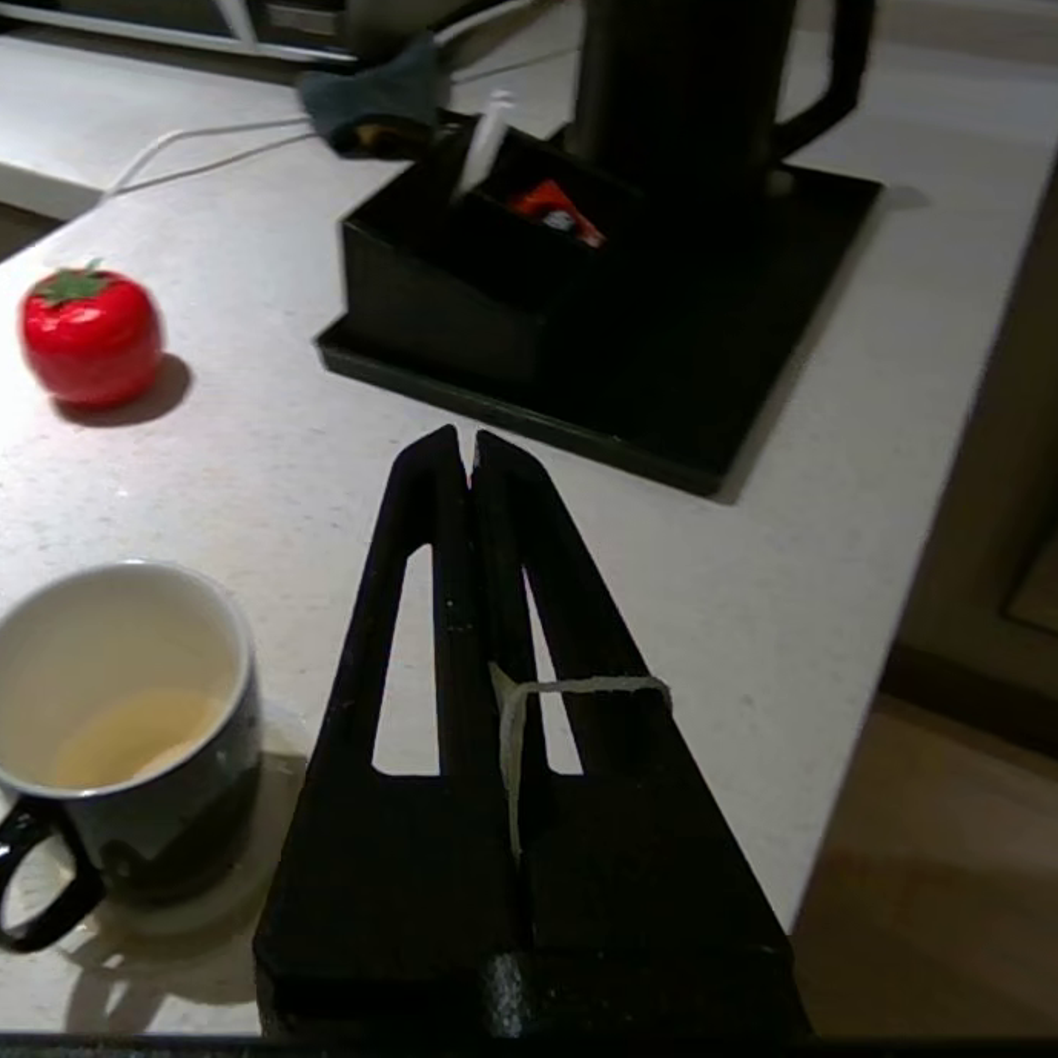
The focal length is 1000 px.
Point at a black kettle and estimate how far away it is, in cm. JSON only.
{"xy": [690, 11], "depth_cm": 55.3}
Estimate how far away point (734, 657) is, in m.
0.414
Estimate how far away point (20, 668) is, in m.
0.316
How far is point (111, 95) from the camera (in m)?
0.890
